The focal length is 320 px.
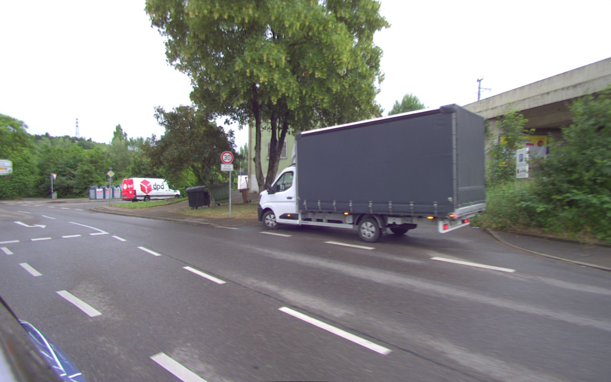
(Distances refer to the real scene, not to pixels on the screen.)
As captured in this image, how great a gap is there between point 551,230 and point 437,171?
13.3ft

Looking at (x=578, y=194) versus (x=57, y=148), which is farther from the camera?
(x=57, y=148)

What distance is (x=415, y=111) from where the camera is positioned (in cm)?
752

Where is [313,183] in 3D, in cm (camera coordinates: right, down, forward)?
(40, -19, 977)

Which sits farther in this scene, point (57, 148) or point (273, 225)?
point (57, 148)

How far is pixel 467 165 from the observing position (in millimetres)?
7402

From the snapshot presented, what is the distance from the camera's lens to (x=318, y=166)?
963cm

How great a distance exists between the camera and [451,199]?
23.0 ft

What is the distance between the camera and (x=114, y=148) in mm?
54833

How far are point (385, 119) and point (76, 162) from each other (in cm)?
5619

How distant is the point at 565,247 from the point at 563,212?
1.01 m

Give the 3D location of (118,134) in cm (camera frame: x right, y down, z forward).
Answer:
(-3766, -1111, 6547)

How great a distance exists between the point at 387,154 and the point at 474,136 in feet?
7.19

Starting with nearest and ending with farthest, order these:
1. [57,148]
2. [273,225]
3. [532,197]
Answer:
[532,197], [273,225], [57,148]

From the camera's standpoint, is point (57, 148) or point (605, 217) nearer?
point (605, 217)

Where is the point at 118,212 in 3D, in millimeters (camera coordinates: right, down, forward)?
(-12670, 1496, 22117)

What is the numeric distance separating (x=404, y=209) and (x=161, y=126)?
1498cm

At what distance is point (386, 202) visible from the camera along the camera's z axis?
8197 mm

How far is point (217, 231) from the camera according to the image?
1140 cm

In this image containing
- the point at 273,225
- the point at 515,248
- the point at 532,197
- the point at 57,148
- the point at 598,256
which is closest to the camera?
the point at 598,256

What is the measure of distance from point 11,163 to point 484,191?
164ft

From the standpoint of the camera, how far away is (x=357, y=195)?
28.8 feet

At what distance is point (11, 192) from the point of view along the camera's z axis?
123ft
